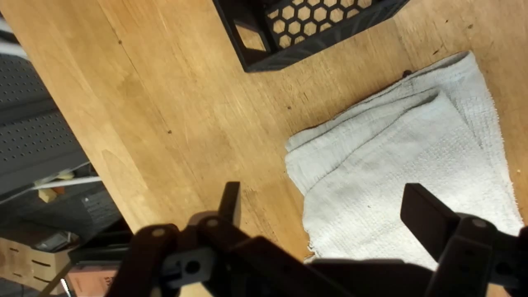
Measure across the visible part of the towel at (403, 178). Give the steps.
Real size ≈ 23.3 cm
Endpoints: (302, 221), (501, 137)
Size in the image = √((501 - 302)² + (221 - 137)²) = 216 px
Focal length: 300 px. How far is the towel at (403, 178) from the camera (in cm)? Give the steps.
Distance from the camera = focal length · real size / size in the image = 300 · 23.3 / 216 = 32.4 cm
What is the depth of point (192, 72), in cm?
38.5
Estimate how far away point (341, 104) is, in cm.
35.1
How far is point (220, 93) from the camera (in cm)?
38.4
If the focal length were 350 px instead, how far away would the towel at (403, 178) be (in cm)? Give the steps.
Distance from the camera = focal length · real size / size in the image = 350 · 23.3 / 216 = 37.8 cm
